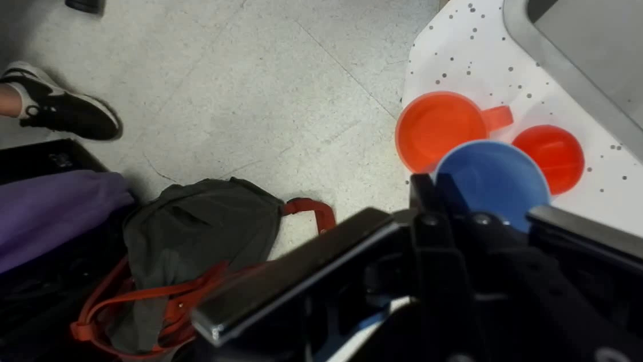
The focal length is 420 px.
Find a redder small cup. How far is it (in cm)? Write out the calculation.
Location: (552, 159)
Edge pixels: (533, 126), (577, 183)
Size in the image = √((577 − 533)² + (183 − 126)²) = 72 px
Actual size ≈ 4.5 cm
Distance from the camera = focal length × actual size ÷ size in the image = 420 × 4.5 ÷ 72 = 26.2 cm
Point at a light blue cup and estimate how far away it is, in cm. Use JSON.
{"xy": [497, 173], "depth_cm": 19.6}
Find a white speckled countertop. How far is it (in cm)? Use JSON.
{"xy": [635, 195], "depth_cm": 29.0}
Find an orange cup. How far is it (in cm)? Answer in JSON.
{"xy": [435, 128], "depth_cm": 27.5}
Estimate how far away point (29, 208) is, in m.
0.730
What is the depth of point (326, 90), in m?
0.862
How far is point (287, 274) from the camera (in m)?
0.096
